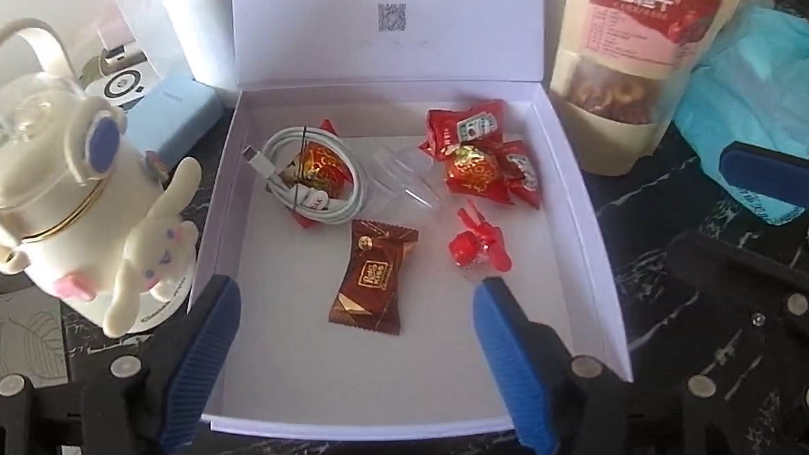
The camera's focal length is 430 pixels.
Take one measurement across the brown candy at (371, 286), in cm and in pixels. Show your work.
Physical size ≈ 6.5 cm
Endpoints: (363, 327), (384, 223)
Size in the image = √((384 − 363)² + (327 − 223)²) = 106 px
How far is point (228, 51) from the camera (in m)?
0.313
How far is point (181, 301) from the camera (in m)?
0.238
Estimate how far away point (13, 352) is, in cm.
46.1
